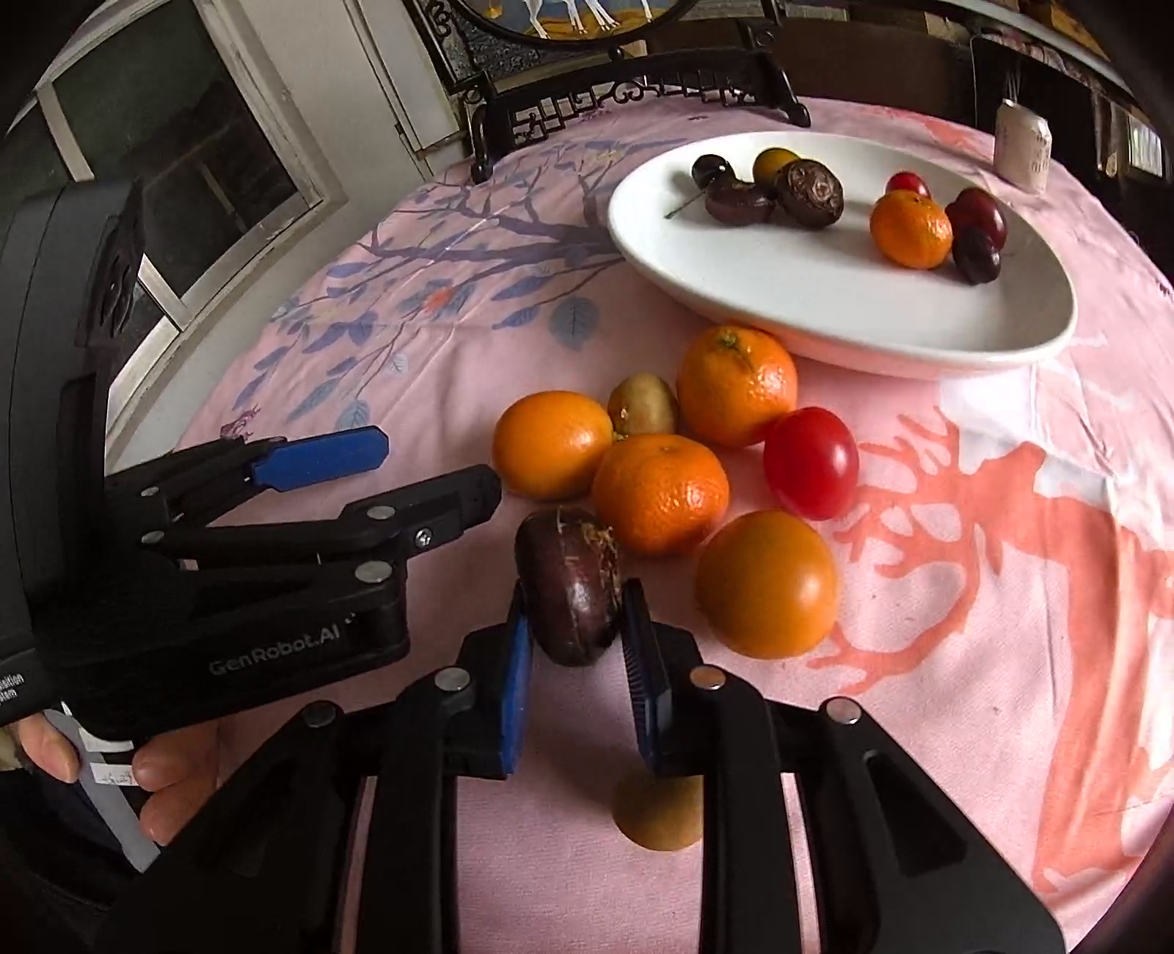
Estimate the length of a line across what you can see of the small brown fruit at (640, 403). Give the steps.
Physical size: about 2.3 cm
Edge pixels: (607, 406), (676, 401)
Size in the image = sqrt((676 - 607)^2 + (406 - 401)^2) = 69 px
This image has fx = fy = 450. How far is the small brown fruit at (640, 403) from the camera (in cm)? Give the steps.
Depth = focal length * physical size / size in the image = 450 * 2.3 / 69 = 15.0 cm
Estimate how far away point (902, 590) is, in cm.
10.5
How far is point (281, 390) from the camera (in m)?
0.28
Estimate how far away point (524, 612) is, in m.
0.10
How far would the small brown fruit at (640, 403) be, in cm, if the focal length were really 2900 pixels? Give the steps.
Depth = focal length * physical size / size in the image = 2900 * 2.3 / 69 = 96.7 cm
